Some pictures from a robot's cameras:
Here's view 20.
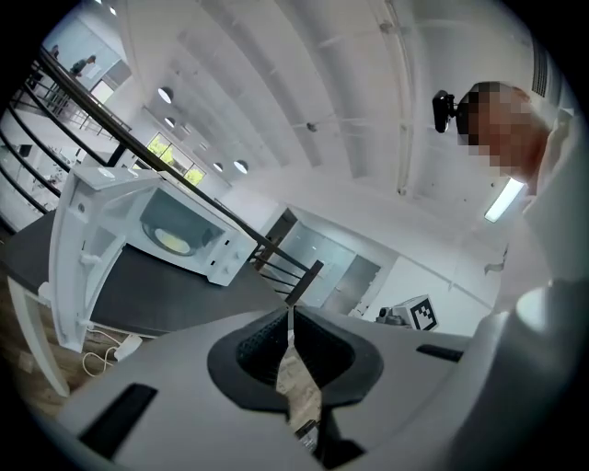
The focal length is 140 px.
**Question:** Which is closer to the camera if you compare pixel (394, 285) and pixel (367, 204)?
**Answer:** pixel (394, 285)

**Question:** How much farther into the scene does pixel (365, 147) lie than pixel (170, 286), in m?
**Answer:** 2.21

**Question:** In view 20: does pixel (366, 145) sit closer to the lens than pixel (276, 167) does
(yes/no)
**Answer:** Yes.

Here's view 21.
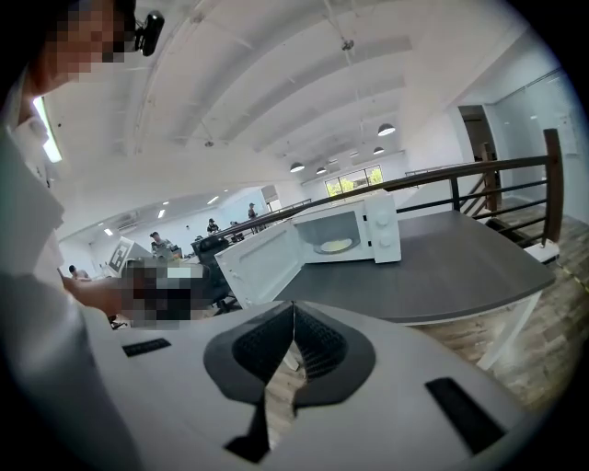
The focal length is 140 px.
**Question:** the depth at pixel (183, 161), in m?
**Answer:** 2.97

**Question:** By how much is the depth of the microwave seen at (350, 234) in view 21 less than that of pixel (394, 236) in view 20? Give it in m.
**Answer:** 1.79

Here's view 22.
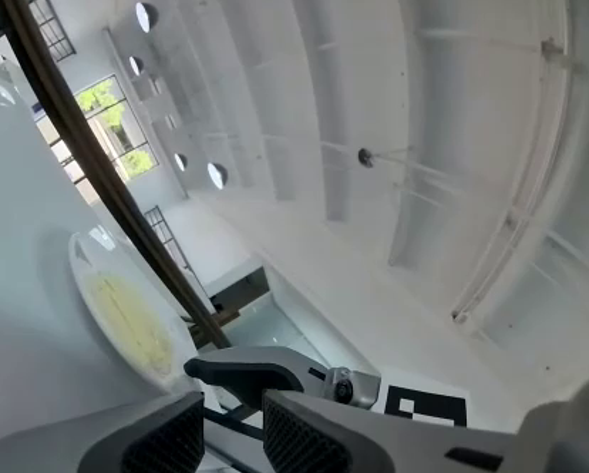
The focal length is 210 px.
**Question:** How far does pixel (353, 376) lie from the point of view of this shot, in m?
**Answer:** 0.13

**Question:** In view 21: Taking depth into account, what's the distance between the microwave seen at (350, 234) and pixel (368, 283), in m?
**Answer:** 0.25

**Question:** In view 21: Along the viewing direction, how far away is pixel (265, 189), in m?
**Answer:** 6.21

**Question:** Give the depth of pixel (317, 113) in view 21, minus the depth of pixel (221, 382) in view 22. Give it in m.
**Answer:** 3.45

